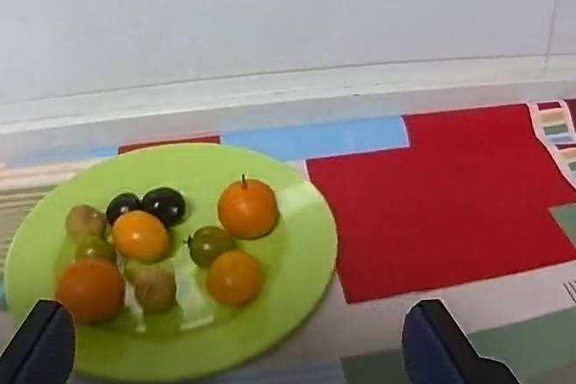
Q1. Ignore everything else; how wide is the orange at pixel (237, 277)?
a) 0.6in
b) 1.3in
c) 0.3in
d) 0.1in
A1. b)

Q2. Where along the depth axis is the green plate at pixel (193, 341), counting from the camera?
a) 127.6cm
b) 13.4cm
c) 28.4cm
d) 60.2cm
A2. c)

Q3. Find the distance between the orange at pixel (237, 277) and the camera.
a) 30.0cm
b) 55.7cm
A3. a)

